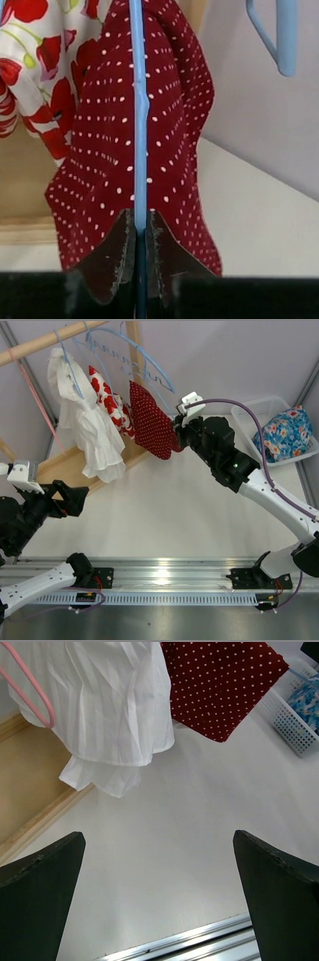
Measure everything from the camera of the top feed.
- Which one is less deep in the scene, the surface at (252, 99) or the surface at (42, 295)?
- The surface at (42, 295)
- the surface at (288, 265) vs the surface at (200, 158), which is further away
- The surface at (200, 158)
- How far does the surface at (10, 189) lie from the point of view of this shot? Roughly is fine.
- About 56 cm
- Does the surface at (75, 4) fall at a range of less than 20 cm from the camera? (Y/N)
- N
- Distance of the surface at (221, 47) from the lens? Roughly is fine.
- About 58 cm
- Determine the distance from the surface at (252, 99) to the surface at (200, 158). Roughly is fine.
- About 12 cm
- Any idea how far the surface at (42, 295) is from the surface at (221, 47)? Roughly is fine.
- About 58 cm
